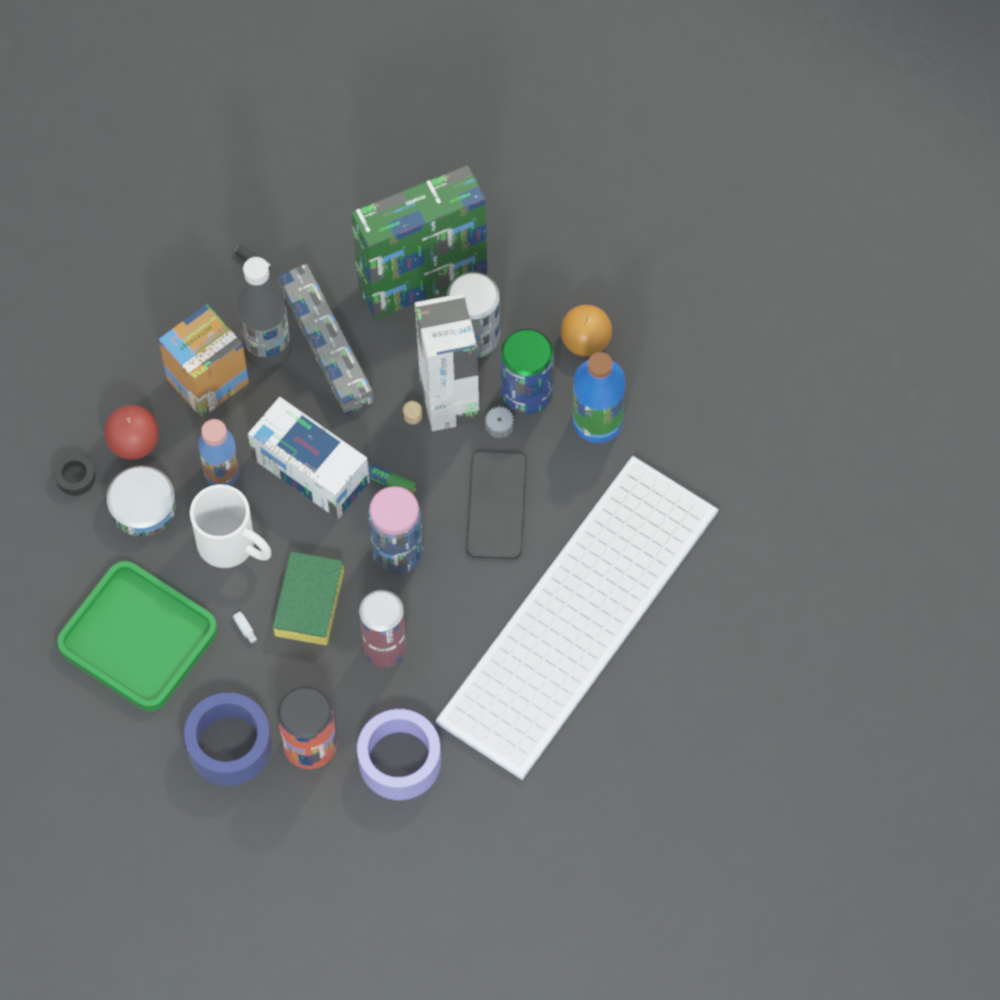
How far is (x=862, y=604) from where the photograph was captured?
15.310 ft

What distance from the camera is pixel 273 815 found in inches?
179.64

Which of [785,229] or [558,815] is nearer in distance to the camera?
[558,815]

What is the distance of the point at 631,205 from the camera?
16.049 feet

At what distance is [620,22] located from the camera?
196.91 inches

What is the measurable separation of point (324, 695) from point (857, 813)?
0.669 meters

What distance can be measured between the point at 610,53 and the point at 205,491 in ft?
2.806

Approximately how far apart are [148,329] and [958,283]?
1.053 m

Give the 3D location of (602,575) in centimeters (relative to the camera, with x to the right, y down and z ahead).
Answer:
(12.8, 9.5, 466.8)

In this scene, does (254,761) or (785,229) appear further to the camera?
(785,229)

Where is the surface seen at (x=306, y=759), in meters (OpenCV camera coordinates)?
(-0.236, 0.317, 4.549)

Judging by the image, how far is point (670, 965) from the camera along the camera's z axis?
448.4cm

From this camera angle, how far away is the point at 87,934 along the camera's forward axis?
14.780ft

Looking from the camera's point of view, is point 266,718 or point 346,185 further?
point 346,185

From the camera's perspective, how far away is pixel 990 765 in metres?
4.581

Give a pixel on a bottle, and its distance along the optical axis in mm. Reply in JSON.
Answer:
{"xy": [218, 454], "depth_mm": 4649}

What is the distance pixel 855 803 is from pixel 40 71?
147.2 cm

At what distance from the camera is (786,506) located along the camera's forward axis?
4720 millimetres
